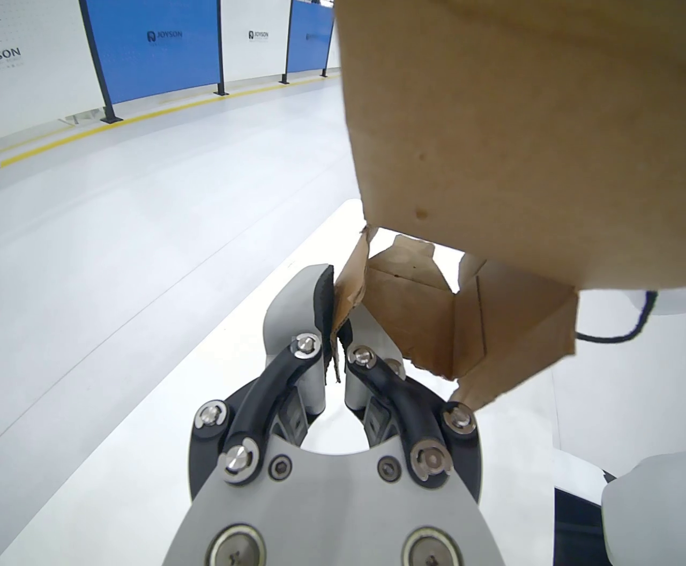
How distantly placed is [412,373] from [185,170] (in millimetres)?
2158

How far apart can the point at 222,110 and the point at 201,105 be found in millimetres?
238

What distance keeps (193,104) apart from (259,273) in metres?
2.560

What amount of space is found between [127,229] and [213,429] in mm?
1770

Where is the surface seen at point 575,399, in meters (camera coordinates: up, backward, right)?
(-0.621, -1.354, 1.369)

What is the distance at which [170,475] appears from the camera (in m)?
0.288

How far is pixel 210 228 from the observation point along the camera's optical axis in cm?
154.3

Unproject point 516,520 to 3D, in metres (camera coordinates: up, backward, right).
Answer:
(-0.325, -0.329, 0.258)

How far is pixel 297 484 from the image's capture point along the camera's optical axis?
0.060 metres

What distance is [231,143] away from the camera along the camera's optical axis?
2.292 metres

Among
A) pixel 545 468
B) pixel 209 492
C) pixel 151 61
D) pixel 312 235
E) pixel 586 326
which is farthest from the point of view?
pixel 151 61

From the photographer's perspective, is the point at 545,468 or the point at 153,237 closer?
the point at 545,468

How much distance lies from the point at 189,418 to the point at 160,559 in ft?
0.478

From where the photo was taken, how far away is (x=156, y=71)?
227.2 cm

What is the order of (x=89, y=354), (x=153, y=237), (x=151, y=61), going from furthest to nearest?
(x=151, y=61), (x=153, y=237), (x=89, y=354)

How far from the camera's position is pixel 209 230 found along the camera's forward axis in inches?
60.20

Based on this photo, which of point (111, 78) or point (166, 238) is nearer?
point (166, 238)

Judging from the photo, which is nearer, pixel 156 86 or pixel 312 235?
pixel 312 235

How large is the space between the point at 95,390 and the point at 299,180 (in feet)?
6.146

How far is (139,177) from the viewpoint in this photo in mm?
1705

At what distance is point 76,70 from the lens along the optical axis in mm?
1735

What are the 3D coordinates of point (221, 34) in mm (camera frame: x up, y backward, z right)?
(2792, -2601, -1230)

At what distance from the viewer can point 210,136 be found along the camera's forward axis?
230.0 centimetres
